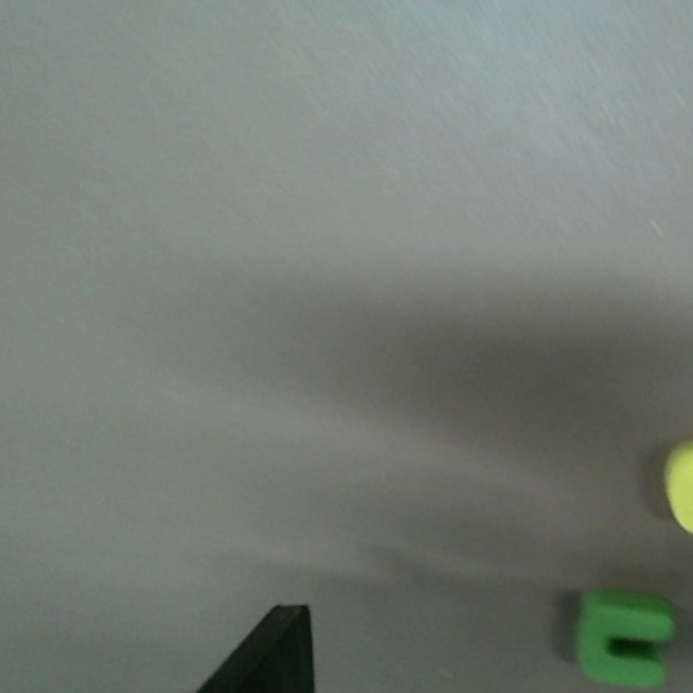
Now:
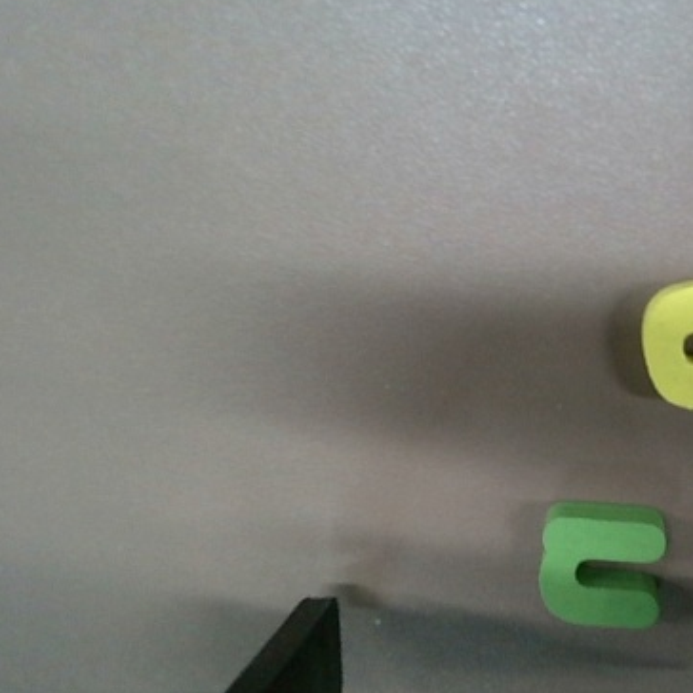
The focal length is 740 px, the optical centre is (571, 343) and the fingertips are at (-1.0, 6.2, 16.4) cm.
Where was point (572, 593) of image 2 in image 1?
[601, 660]
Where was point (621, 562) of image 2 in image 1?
[639, 640]
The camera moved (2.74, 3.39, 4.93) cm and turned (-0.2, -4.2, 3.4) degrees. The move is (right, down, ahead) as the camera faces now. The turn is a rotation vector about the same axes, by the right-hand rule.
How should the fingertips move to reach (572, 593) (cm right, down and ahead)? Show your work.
In image 1: (601, 660)
Lens distortion: small
With the camera's turn undone = (601, 660) rotated by (0.2, 4.2, -3.4) degrees = (674, 655)
Parallax in x = 674 - 572 = 102 px
Pixels from centre = 674 - 571 = 103 px
Depth = (focal length * move right - pixels from centre * move ahead) / parallax = (740 * 2.74 - 103 * 4.93) / 102 = (2027.6 - 507.79) / 102 = 1519.81 / 102 = 14.9 cm
Right of the camera = (x - centre x) * depth / focal length = (572 - 571) * 14.9 / 740 = 0.0 cm
Down from the camera = (y - centre y) * depth / focal length = (593 - 343) * 14.9 / 740 = 5.0 cm
Offset = (right, down, depth) - fingertips = (0.0, 5.0, 14.9) - (-1.0, 6.2, 16.4) = (1.0, -1.2, -1.5) cm
Is that point where the fingertips would close? maybe
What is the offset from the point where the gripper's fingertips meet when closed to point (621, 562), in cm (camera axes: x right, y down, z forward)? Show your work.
In image 1: (639, 640)
Lens distortion: small
With the camera's turn undone = (639, 640) rotated by (0.2, 4.2, -3.4) degrees = (712, 634)
Parallax in x = 712 - 621 = 91 px
Pixels from centre = 712 - 571 = 141 px
Depth = (focal length * move right - pixels from centre * move ahead) / parallax = (740 * 2.74 - 141 * 4.93) / 91 = (2027.6 - 695.13) / 91 = 1332.47 / 91 = 14.6 cm
Right of the camera = (x - centre x) * depth / focal length = (621 - 571) * 14.6 / 740 = 1.0 cm
Down from the camera = (y - centre y) * depth / focal length = (562 - 343) * 14.6 / 740 = 4.3 cm
Offset = (right, down, depth) - fingertips = (1.0, 4.3, 14.6) - (-1.0, 6.2, 16.4) = (2.0, -1.9, -1.8) cm
Is that point where the fingertips would close? no
